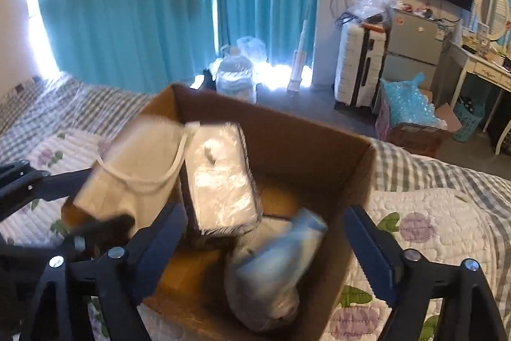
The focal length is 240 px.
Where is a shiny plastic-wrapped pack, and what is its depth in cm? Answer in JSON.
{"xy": [220, 179], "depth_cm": 15.4}
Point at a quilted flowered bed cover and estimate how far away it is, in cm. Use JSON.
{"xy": [436, 227], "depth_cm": 19.9}
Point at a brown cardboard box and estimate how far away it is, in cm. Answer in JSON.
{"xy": [345, 174], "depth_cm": 22.5}
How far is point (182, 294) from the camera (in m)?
0.186
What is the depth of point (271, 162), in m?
0.260
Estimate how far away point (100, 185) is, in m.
0.126
